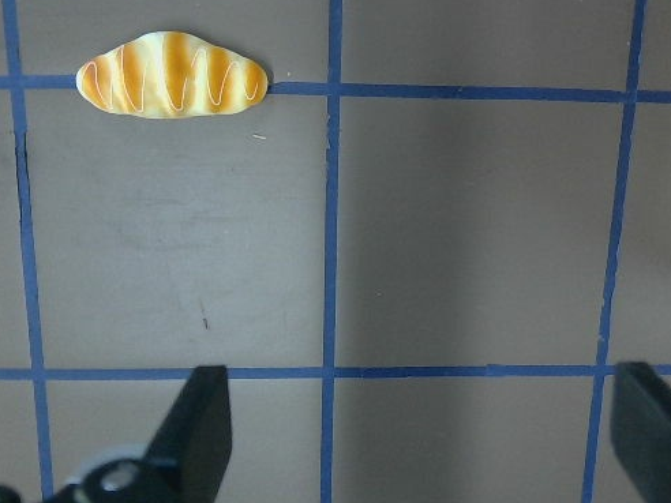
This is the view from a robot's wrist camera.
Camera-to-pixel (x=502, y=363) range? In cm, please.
The depth at pixel (x=502, y=363) is 55.9 cm.

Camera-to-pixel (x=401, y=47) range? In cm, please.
The depth at pixel (x=401, y=47) is 49.1 cm.

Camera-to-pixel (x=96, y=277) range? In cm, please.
The depth at pixel (x=96, y=277) is 53.6 cm.

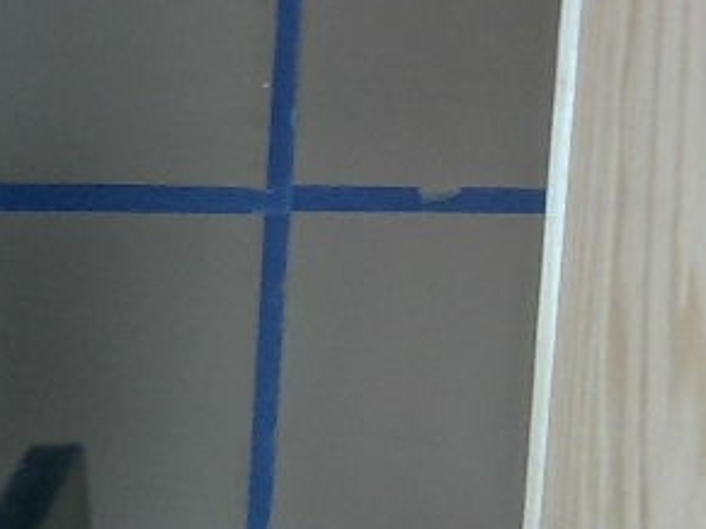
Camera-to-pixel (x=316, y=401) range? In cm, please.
The depth at pixel (x=316, y=401) is 43.9 cm.

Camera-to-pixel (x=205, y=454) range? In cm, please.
The depth at pixel (x=205, y=454) is 43.2 cm.

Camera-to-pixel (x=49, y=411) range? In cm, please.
The depth at pixel (x=49, y=411) is 41.5 cm.

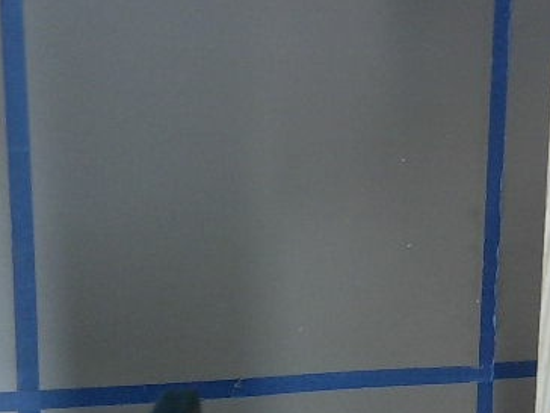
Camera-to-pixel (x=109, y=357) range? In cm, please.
The depth at pixel (x=109, y=357) is 36.4 cm.

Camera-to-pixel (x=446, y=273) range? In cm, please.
The depth at pixel (x=446, y=273) is 38.3 cm.

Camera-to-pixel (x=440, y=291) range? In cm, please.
The depth at pixel (x=440, y=291) is 38.4 cm.

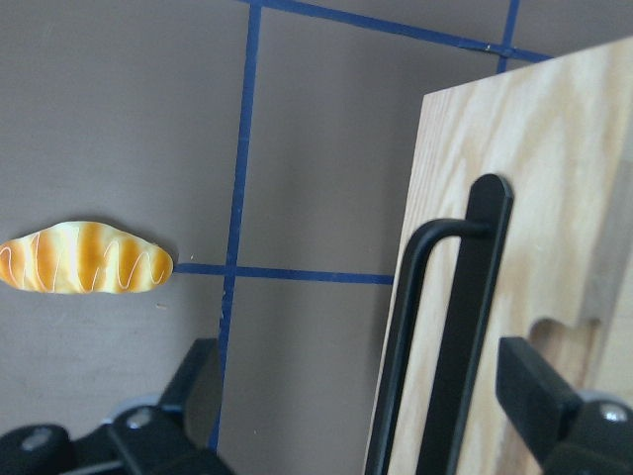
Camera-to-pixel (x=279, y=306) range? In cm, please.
The depth at pixel (x=279, y=306) is 45.0 cm.

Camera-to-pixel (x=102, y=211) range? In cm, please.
The depth at pixel (x=102, y=211) is 39.6 cm.

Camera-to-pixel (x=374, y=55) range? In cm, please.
The depth at pixel (x=374, y=55) is 42.7 cm.

